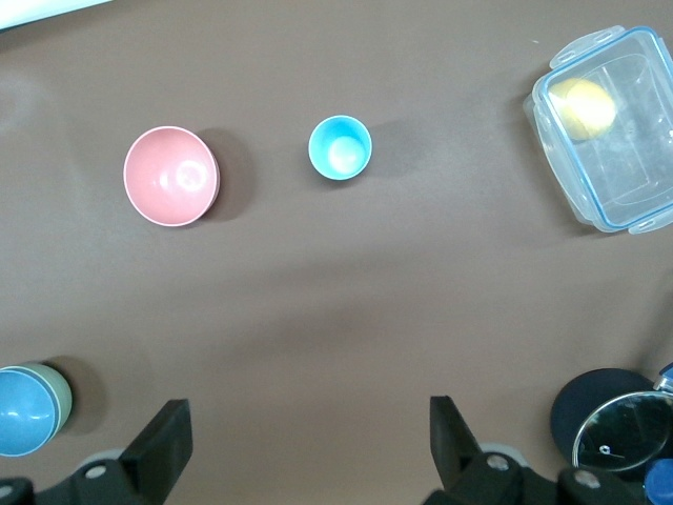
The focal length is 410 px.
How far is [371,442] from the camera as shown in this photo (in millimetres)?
616

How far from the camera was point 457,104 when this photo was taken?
54.5cm

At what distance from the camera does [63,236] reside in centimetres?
63.8

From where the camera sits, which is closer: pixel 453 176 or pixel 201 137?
pixel 453 176

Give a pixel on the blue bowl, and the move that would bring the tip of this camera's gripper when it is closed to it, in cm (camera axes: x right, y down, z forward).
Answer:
(21,412), offset (-49.7, 19.4, 48.2)

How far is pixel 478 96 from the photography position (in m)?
0.540

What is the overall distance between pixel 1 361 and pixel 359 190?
2.174ft

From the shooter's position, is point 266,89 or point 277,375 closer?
point 266,89

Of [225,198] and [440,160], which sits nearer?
[440,160]

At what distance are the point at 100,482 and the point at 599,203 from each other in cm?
52.8

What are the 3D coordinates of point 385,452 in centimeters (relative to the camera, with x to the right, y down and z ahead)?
(7.0, 30.2, 61.5)

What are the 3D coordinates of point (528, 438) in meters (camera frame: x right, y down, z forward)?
(0.276, 0.268, 0.587)

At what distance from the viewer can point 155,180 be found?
0.583m

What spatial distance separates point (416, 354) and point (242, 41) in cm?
51.0

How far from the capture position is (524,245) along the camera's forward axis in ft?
1.823

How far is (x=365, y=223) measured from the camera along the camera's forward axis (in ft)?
1.898

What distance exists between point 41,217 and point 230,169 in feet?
1.063

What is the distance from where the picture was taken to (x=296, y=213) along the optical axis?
1.931 feet
